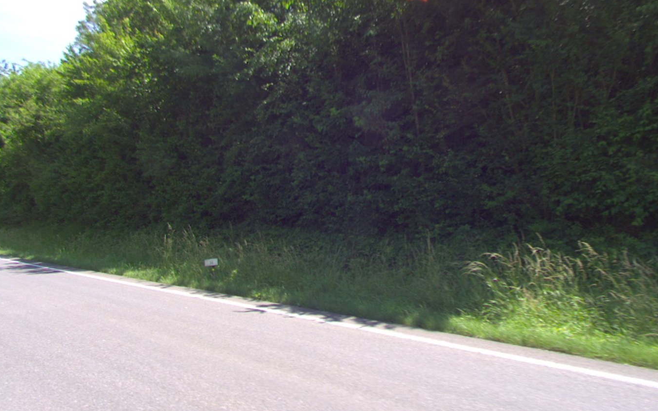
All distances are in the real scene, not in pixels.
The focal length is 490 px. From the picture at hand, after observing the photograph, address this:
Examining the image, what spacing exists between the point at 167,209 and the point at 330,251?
9246mm

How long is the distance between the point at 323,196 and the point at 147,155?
8271 millimetres

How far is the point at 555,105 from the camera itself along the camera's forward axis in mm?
9850

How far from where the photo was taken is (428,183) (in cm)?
1155

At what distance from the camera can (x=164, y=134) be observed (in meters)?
19.4

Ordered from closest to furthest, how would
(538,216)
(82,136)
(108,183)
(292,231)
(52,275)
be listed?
1. (538,216)
2. (52,275)
3. (292,231)
4. (82,136)
5. (108,183)

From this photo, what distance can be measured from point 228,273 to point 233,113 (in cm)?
663

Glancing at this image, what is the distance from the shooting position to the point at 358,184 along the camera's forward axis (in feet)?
42.5

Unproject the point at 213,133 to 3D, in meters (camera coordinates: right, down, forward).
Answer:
(-3.99, -2.40, 16.85)

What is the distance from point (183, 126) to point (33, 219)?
1995cm

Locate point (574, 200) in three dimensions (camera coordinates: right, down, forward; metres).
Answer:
(4.70, -0.09, 9.31)

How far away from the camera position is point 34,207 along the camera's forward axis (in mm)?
32624

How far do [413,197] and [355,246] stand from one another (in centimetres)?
200

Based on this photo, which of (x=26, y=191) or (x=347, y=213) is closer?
(x=347, y=213)

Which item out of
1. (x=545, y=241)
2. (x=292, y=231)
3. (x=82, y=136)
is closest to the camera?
(x=545, y=241)

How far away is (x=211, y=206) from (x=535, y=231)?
443 inches

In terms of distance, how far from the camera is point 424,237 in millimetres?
11445

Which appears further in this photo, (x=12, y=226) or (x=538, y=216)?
(x=12, y=226)

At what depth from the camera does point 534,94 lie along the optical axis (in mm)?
10430

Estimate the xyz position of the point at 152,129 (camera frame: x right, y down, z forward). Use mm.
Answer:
(-6972, -2944, 19378)

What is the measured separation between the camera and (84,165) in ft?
77.8

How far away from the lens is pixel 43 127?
26857mm
